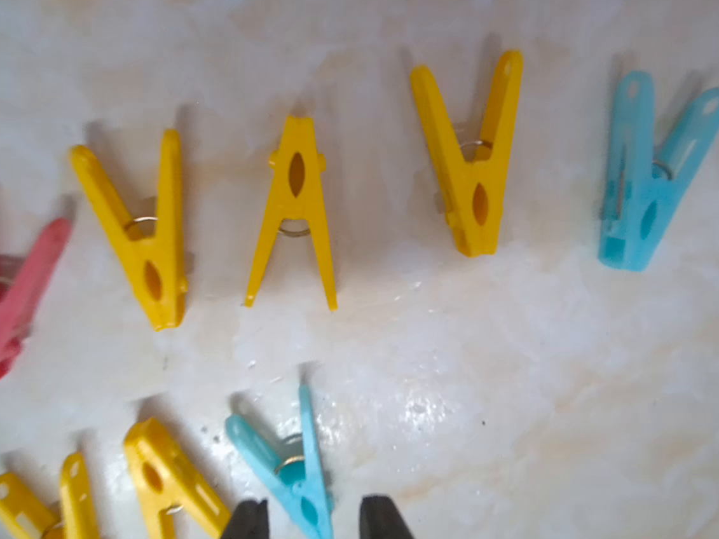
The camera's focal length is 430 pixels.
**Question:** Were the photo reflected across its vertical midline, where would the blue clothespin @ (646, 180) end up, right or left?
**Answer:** Left

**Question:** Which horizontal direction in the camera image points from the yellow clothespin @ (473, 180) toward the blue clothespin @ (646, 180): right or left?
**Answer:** Right

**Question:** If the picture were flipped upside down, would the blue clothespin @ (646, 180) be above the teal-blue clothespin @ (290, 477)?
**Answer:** No

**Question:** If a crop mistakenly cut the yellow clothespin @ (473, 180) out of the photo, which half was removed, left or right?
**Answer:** Right

